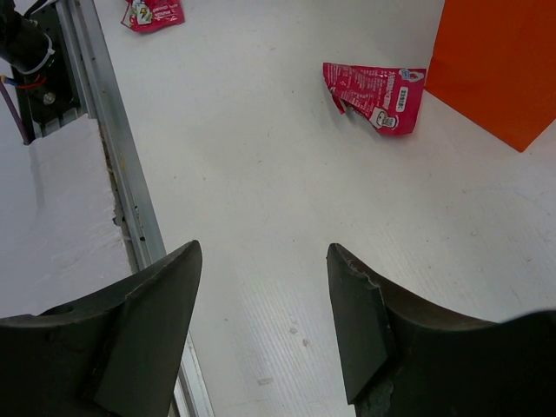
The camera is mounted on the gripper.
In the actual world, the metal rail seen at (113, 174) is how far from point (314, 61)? 27.9 centimeters.
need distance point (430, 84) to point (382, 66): 5.8 centimeters.
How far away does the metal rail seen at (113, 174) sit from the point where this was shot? 42.3 centimeters.
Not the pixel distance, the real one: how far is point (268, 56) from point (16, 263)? 40.2 centimeters.
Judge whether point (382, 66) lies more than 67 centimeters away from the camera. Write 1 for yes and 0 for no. 0
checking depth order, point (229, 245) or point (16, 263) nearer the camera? Point (229, 245).
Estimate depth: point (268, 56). 40.4 centimeters.
